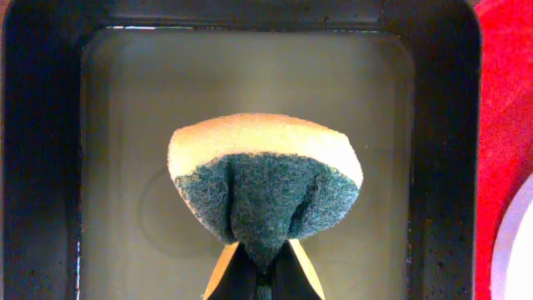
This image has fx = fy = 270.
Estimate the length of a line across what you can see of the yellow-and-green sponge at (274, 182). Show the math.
Real size: about 4.4 cm
Edge pixels: (229, 115), (310, 236)
Size in pixels = sqrt((310 - 229)^2 + (236 - 115)^2) = 146 px
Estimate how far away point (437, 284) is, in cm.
12.3
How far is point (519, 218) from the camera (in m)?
0.141
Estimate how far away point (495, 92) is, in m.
0.145
